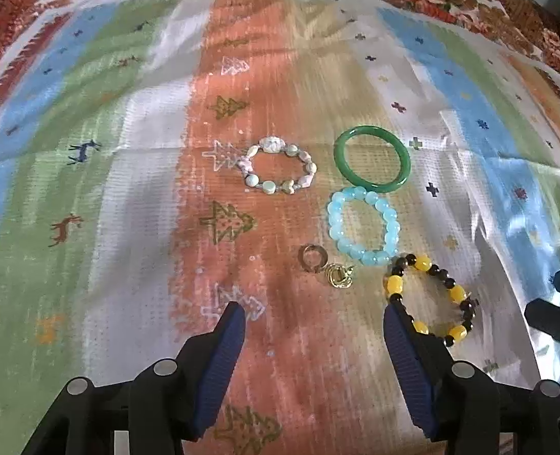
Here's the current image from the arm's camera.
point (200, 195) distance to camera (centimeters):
25
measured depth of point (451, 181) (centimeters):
29
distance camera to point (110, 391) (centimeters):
7
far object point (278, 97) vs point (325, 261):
point (278, 97)
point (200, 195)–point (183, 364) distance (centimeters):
18
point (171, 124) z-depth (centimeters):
28
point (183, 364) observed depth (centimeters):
8
